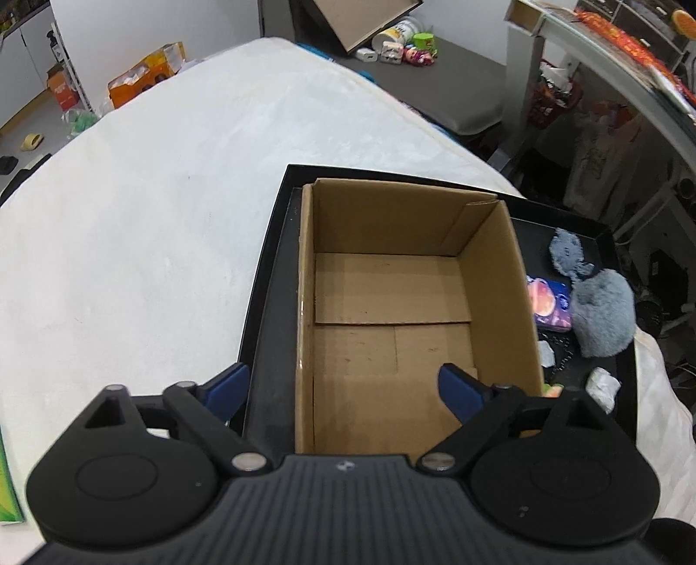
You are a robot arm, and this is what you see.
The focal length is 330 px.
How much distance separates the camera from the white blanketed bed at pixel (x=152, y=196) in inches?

Approximately 12 inches.

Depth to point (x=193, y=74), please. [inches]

17 inches, roughly.

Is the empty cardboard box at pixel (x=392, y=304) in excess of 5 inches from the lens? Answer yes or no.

yes

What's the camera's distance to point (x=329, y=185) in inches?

That's 8 inches.

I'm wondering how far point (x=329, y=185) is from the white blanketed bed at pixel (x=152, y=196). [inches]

Around 9 inches.

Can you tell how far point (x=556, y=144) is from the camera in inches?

24 inches from the camera.

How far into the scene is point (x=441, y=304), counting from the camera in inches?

Depth: 11 inches.

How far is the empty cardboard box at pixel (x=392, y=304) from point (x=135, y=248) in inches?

~10 inches

